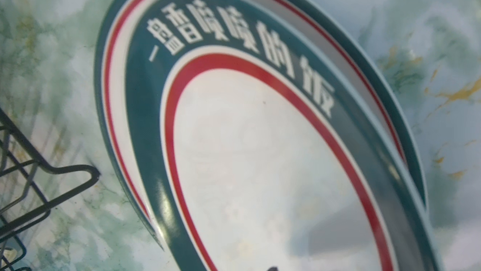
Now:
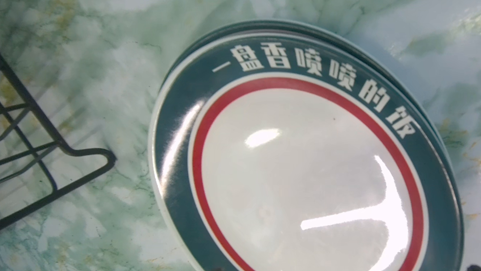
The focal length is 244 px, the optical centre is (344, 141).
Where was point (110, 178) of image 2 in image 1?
[101, 196]
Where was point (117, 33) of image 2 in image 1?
[69, 41]
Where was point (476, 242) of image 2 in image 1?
[471, 211]
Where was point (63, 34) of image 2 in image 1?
[34, 57]
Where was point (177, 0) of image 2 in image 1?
out of view
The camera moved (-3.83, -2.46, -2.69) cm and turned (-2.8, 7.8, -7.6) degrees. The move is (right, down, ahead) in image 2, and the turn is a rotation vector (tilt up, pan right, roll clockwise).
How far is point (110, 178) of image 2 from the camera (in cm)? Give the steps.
Same point in image 1: (101, 196)
Lens distortion: small
With the camera's turn undone = (101, 196) rotated by (2.8, -7.8, 7.6) degrees = (21, 152)
Shift in x = 21 − 110 = -89 px
Pixels from centre = 21 − 344 = -323 px
Depth = (focal length × move right − pixels from centre × move ahead) ÷ shift = (244 × (-3.83) − (-323) × (-2.69)) ÷ (-89) = (-934.52 − 868.87) ÷ (-89) = -1803.39 ÷ (-89) = 20.3 cm
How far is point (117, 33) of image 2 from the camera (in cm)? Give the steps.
Same point in image 1: (69, 41)
Lens distortion: small, but non-square pixels can throw off triangulation
Depth by eye ≈ 14.8 cm
